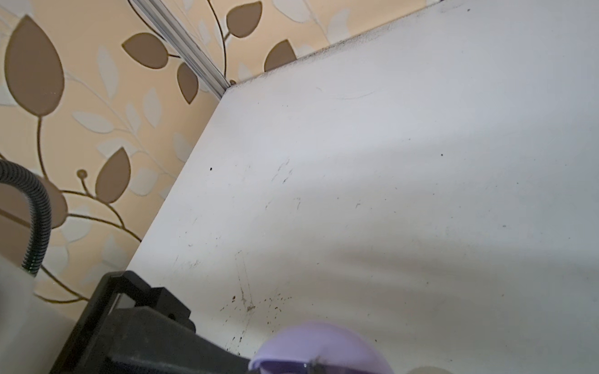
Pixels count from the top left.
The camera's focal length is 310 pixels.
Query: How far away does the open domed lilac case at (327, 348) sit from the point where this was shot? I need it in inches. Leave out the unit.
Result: 3.6
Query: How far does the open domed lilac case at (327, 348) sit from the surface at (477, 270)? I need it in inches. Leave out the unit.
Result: 7.5
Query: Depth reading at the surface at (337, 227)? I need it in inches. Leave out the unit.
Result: 13.0
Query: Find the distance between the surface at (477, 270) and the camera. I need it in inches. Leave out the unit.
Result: 9.2
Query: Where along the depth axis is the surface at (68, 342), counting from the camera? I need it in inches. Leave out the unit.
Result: 4.6
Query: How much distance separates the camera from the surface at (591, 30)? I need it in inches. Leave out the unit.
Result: 11.9
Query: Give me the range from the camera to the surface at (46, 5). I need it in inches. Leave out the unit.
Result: 20.9
